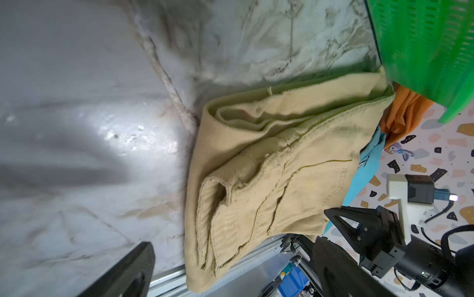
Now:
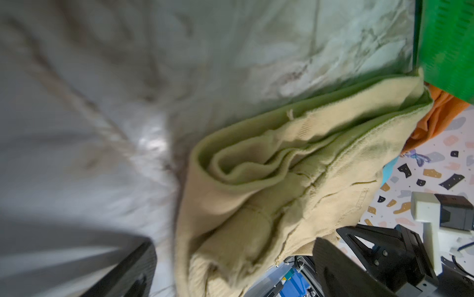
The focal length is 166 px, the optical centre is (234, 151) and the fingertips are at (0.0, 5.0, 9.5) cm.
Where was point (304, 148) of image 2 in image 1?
[283, 120]
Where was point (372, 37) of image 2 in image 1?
[337, 45]
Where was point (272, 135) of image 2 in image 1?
[257, 104]
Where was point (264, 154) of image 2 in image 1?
[251, 117]
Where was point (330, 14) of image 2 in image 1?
[301, 31]
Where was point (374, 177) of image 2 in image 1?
[349, 157]
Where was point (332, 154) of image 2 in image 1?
[305, 127]
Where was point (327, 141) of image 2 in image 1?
[303, 118]
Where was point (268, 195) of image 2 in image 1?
[254, 148]
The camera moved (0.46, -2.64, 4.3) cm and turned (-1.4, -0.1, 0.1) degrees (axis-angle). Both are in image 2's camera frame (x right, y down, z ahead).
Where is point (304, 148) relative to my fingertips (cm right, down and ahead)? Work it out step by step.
Match in image 1: (283, 120)
Lens distortion: small, but non-square pixels can throw off triangulation
Depth by eye ≈ 10.8 cm
Right of the camera = (x − centre x) × depth ÷ focal length = (304 − 234) × 10.8 ÷ 166 = 4.6 cm
Down from the camera = (y − centre y) × depth ÷ focal length = (148 − 151) × 10.8 ÷ 166 = -0.2 cm
From the fingertips = (right, down, depth) − fingertips = (4.6, -0.2, 10.8) − (0.0, 5.0, 9.5) = (4.6, -5.2, 1.3) cm
Would closing now pinch that exact spot? no
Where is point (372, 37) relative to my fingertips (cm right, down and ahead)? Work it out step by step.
Match in image 1: (337, 45)
Lens distortion: small
Without the rotation = (337, 45) rotated by (1.4, 0.1, -0.1) degrees = (339, 39)
Shift in x = 339 − 372 = -33 px
Pixels from centre = 339 − 234 = 105 px
Depth = (focal length × move right − pixels from centre × move ahead) ÷ shift = (166 × 0.46 − 105 × 4.3) ÷ (-33) = (76.36 − 451.5) ÷ (-33) = -375.14 ÷ (-33) = 11.4 cm
Right of the camera ≈ 9.5 cm
Down from the camera ≈ -7.4 cm
From the fingertips = (right, down, depth) − fingertips = (9.5, -7.4, 11.4) − (0.0, 5.0, 9.5) = (9.5, -12.4, 1.9) cm
Would closing now pinch that exact spot? no
